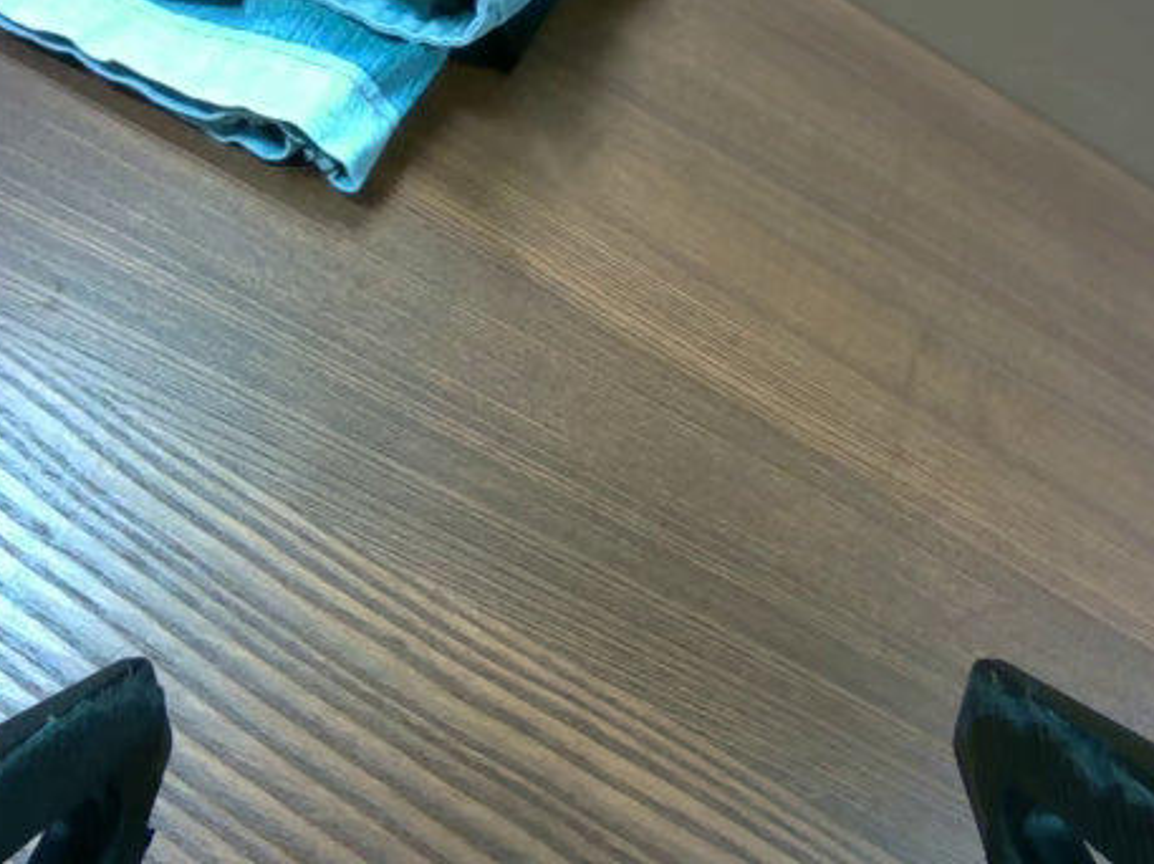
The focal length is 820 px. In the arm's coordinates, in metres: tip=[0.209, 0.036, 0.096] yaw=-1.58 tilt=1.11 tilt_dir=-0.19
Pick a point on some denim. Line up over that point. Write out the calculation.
Denim: pixel (256, 64)
Going straight down, the gripper lands at: (388, 836)
Offset right in the image ≈ -0.077 m
Offset up in the image ≈ 0.212 m
Image right, in the arm's axes = (cos(yaw), sin(yaw)) = (cos(-1.58), sin(-1.58)) = (-0.009, -1.000)
Image up, in the arm's axes = (-sin(yaw), cos(yaw)) = (1.000, -0.009)
Move = offset right × image right + offset up × image up = -0.077 × (-0.009, -1.000) + 0.212 × (1.000, -0.009) = (0.213, 0.075) m
New position = tip + move = (0.209, 0.036) + (0.213, 0.075) = (0.422, 0.111) m
Distance to move = √(0.213² + 0.075²) = 0.226 m
Lined up before moving (within 0.02 m)? 0.226 ≥ 0.02, so no
